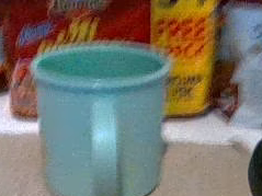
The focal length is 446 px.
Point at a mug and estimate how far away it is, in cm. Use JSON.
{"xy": [97, 124], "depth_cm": 23.8}
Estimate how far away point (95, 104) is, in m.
0.235
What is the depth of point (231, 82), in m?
0.361
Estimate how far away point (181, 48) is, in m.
0.356
